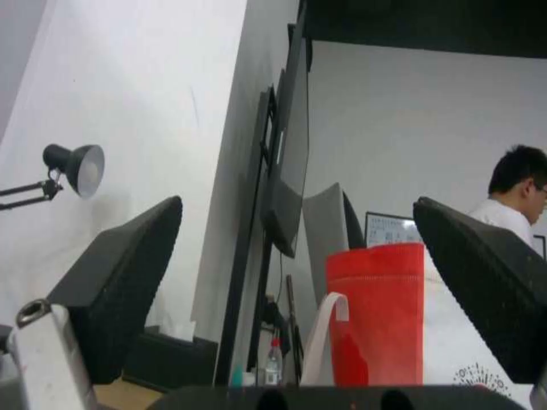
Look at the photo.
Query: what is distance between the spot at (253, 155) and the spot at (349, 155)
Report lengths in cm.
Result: approx 226.5 cm
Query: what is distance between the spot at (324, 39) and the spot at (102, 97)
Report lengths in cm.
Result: approx 308.4 cm
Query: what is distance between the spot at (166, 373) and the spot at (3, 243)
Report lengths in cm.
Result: approx 80.6 cm
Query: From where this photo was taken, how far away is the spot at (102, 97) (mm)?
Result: It's 1058 mm away.
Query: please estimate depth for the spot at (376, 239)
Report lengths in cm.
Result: Its depth is about 260.0 cm.
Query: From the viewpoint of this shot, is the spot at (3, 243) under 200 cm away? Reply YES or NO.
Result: YES
